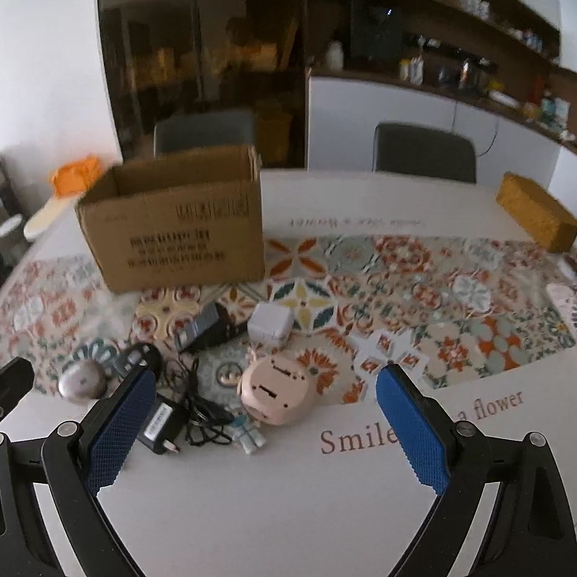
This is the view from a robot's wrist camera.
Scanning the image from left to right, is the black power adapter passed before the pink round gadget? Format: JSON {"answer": "yes"}
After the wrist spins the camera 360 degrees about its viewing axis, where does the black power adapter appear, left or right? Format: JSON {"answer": "left"}
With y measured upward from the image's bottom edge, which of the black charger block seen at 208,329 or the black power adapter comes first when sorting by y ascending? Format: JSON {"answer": "the black power adapter"}
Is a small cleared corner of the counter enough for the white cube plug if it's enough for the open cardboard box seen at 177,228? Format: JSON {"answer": "yes"}
